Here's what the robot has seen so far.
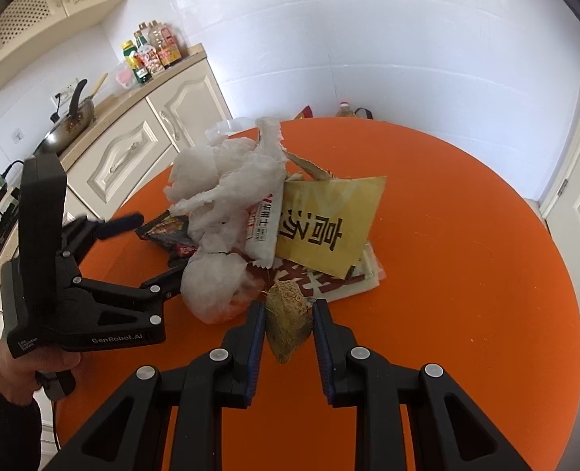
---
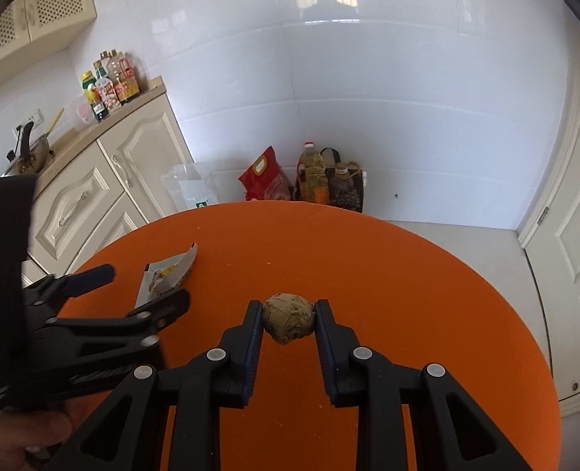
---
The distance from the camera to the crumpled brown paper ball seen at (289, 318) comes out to 0.11m.
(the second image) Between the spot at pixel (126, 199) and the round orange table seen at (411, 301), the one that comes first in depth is the round orange table seen at (411, 301).
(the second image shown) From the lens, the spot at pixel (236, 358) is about 0.07m away.
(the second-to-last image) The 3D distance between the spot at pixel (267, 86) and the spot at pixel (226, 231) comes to 1.06m.
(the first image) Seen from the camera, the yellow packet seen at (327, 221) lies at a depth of 0.16m.
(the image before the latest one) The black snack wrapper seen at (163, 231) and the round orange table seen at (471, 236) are 0.27m apart.
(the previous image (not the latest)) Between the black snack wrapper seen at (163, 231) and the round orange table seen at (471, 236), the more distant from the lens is the black snack wrapper.
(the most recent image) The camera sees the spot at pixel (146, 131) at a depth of 0.79m.
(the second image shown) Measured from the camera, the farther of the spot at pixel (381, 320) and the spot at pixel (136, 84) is the spot at pixel (136, 84).
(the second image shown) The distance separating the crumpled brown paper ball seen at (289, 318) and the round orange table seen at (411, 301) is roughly 0.09m.
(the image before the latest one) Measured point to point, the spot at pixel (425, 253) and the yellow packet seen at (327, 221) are 0.07m apart.
